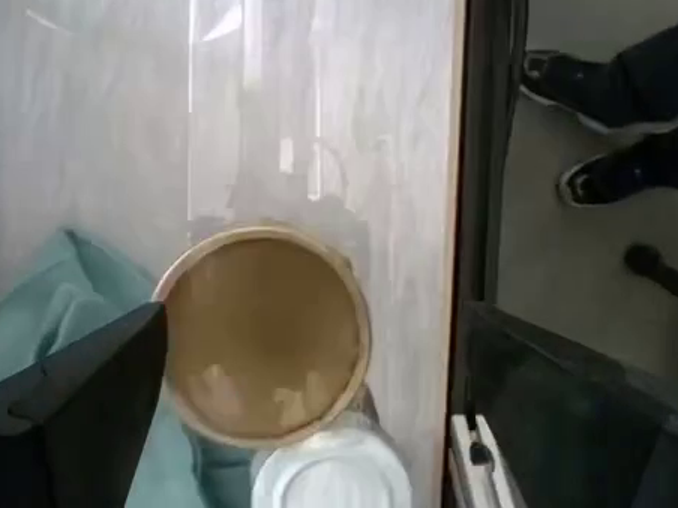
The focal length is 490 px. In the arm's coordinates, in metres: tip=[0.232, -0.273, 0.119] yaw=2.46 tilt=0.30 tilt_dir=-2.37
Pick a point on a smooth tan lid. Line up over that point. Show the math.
Smooth tan lid: at (249, 372)
Spot straight below the gripper: (287, 267)
Error right in the image ≈ -0.016 m
Error up in the image ≈ -0.015 m
Image right, in the arm's axes = (cos(yaw), sin(yaw)) = (cos(2.46), sin(2.46)) = (-0.777, 0.630)
Image up, in the arm's axes = (-sin(yaw), cos(yaw)) = (-0.630, -0.777)
Move = error right * image right + error up * image up = -0.016 * (-0.777, 0.630) + (-0.015) * (-0.630, -0.777) = (0.022, 0.002) m
New position = tip + move = (0.232, -0.273) + (0.022, 0.002) = (0.254, -0.271) m
Length of the move = sqrt(0.022^2 + 0.002^2) = 0.022 m
Lined up to begin with (within 0.02 m)? 0.022 >= 0.02, so no
